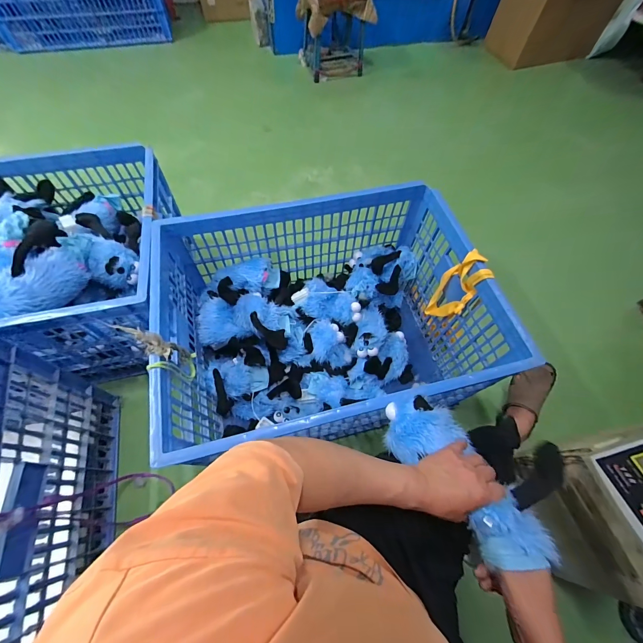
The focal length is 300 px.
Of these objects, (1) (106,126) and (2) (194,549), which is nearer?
(2) (194,549)

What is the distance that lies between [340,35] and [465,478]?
2.50 meters

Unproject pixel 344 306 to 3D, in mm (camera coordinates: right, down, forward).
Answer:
(82, -51, 1049)

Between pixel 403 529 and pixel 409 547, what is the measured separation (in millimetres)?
24

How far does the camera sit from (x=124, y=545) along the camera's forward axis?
0.18 metres

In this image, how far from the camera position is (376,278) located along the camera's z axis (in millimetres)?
1077

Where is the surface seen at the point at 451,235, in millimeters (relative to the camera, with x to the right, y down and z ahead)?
(370, -242, 857)

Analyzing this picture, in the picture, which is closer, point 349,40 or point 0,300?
point 0,300

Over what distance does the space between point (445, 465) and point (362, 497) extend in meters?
0.14

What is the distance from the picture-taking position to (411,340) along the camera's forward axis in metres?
1.17

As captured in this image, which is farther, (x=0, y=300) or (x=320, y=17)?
(x=320, y=17)

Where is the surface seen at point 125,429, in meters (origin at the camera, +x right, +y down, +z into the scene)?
(-0.629, 0.348, 0.983)

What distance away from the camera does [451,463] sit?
0.45m

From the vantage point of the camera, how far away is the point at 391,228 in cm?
105.1

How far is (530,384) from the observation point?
0.94 metres

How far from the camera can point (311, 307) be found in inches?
40.59

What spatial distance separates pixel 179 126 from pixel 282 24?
0.97 meters

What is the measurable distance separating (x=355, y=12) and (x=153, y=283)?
6.721 ft

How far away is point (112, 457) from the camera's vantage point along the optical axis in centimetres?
93.3

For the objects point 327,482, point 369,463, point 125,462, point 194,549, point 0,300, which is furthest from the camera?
point 125,462

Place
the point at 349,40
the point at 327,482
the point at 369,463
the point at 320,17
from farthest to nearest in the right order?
the point at 349,40, the point at 320,17, the point at 369,463, the point at 327,482

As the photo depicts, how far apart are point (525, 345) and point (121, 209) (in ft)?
4.26

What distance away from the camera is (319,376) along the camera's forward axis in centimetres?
98.0
